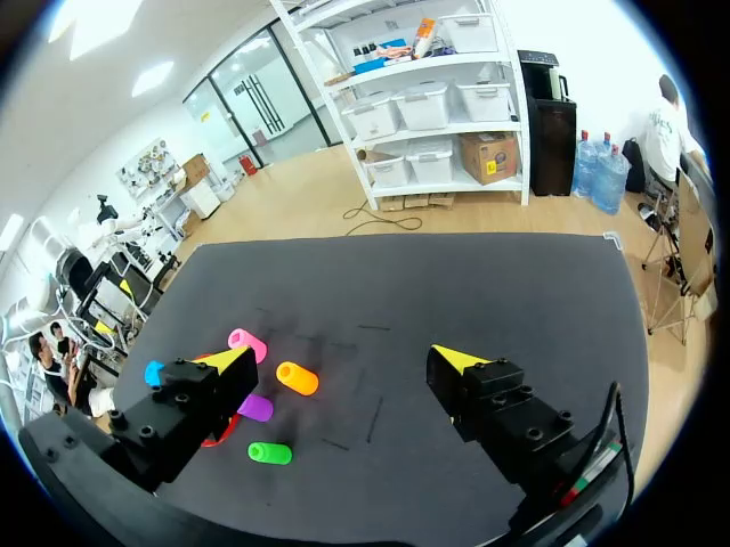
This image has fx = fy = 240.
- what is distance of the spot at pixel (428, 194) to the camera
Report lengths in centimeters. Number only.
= 152.5
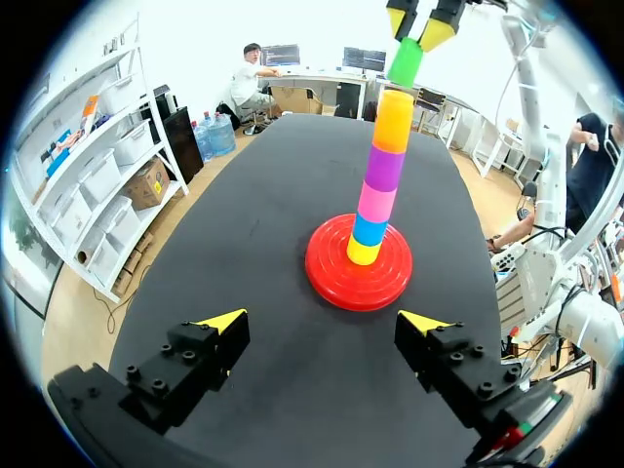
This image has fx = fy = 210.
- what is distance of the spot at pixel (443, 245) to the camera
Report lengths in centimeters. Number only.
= 35.6
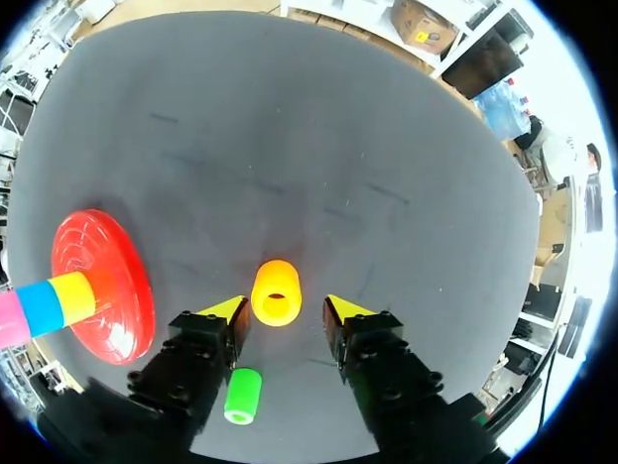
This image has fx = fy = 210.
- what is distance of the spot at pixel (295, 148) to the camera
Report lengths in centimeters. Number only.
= 15.8
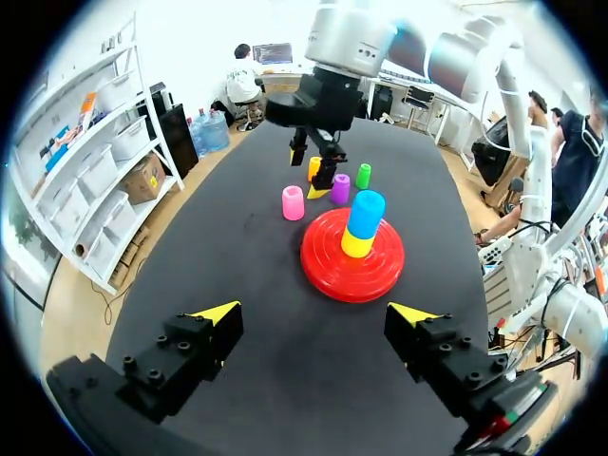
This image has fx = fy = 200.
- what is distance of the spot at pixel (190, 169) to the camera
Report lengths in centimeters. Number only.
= 160.8
